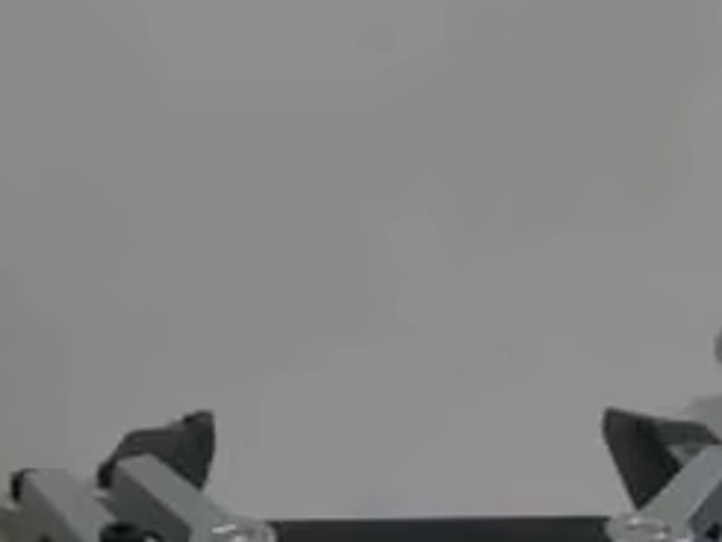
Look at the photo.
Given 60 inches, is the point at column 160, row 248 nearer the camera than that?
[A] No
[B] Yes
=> [B] Yes
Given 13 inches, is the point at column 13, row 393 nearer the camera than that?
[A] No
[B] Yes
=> [A] No
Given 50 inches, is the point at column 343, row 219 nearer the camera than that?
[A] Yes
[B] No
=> [A] Yes
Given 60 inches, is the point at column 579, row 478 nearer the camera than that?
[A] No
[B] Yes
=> [B] Yes
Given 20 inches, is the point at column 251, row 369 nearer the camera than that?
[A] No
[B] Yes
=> [A] No
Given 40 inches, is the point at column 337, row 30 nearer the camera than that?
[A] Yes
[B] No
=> [A] Yes
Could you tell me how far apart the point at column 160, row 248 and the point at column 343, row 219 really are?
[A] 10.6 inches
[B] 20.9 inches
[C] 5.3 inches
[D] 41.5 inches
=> [C] 5.3 inches
